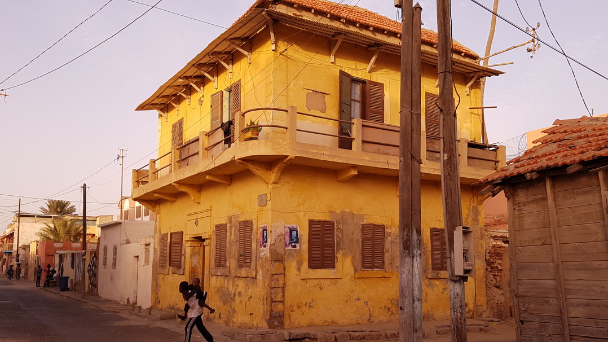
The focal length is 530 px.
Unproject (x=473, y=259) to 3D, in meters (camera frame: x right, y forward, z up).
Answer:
(2.57, 7.97, -1.34)

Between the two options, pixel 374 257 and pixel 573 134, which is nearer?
pixel 573 134

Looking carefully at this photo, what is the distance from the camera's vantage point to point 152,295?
1975 cm

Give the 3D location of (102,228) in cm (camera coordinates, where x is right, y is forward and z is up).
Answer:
(-1062, 2789, -302)

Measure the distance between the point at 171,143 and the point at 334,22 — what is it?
865 centimetres

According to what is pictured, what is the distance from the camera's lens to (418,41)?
8543mm

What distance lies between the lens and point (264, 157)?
12709 millimetres

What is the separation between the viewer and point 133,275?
73.7 feet

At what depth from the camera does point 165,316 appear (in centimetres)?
1650

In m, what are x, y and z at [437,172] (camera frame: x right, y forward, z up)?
(3.77, 14.86, -0.04)

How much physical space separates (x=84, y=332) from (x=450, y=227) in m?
10.5

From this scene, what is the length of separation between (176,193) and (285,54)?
7.47m

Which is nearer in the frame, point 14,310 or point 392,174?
point 392,174

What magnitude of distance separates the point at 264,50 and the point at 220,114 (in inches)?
118

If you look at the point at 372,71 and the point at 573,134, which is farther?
the point at 372,71

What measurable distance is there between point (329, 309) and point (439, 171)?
16.5 feet

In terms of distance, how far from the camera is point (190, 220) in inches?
694

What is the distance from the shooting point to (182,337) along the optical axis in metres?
13.1

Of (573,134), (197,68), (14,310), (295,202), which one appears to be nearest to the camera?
(573,134)

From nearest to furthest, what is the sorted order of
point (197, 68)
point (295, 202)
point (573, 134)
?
point (573, 134)
point (295, 202)
point (197, 68)

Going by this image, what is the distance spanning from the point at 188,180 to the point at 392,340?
7775 mm

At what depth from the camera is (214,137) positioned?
15525 mm

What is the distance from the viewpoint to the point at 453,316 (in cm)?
793
